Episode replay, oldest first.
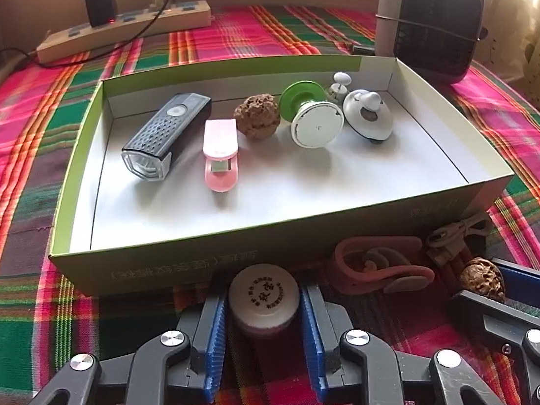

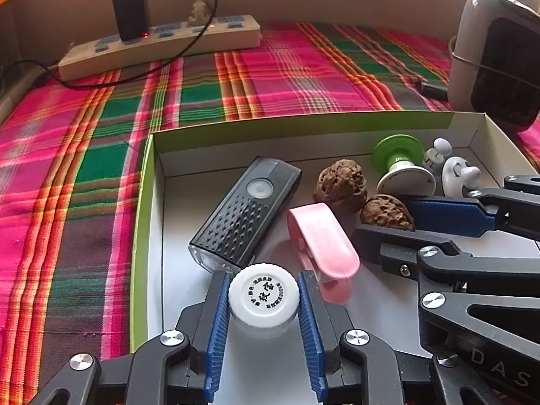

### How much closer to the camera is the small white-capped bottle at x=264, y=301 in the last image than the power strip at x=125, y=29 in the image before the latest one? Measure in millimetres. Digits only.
216

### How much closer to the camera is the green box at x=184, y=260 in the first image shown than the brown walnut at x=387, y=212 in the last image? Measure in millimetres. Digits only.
25

